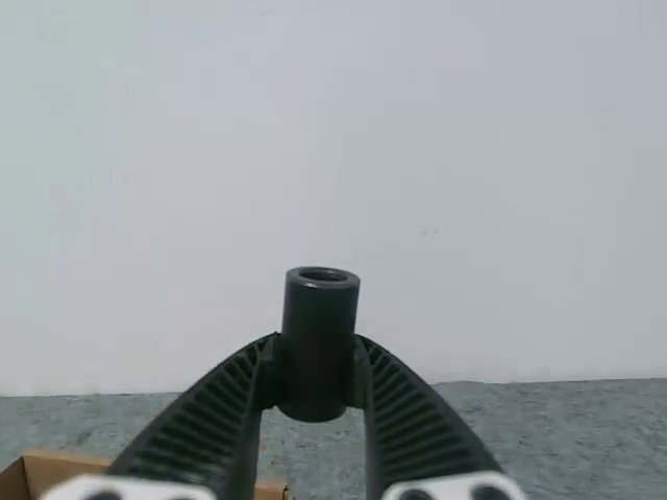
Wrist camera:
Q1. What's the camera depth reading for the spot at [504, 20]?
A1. ~14.4 inches

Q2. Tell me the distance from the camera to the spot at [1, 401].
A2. ~17.3 inches

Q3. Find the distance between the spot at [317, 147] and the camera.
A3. ~15.4 inches

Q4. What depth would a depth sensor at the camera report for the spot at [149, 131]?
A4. ~15.2 inches

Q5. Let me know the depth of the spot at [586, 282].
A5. ~16.9 inches

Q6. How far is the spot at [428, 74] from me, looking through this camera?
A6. ~14.8 inches

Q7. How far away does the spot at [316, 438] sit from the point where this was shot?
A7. ~15.1 inches

